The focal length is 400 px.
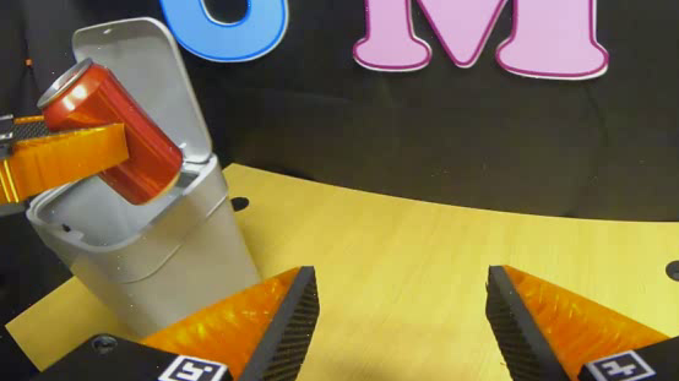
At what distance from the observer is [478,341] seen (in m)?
0.513

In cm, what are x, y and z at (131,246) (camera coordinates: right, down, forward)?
(-20.1, 7.2, 34.3)

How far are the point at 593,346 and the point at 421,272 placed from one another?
0.577 metres

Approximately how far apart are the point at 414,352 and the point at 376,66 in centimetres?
49.2

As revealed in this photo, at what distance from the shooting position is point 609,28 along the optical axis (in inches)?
14.83

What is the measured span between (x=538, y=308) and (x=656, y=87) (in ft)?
1.688

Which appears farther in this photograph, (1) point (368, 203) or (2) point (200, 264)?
(1) point (368, 203)

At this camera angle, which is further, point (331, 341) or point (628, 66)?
point (331, 341)

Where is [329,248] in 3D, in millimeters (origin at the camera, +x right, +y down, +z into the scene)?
(-21, 124, 733)

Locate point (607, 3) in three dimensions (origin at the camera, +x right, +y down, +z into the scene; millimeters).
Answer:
(336, -250, 353)

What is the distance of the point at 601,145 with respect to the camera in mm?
514

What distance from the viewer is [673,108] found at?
410 millimetres

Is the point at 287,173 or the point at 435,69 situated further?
the point at 287,173

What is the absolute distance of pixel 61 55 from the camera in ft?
2.636

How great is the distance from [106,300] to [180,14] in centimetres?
58.9

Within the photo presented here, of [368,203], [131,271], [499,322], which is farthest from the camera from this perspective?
[368,203]

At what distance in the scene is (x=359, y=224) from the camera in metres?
0.772

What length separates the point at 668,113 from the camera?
0.420 meters

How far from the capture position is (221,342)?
10.4 cm

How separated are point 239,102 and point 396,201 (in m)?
0.399

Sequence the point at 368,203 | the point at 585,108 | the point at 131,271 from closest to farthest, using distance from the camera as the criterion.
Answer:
the point at 131,271 < the point at 585,108 < the point at 368,203

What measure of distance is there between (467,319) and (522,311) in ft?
1.613

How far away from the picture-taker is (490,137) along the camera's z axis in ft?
1.952
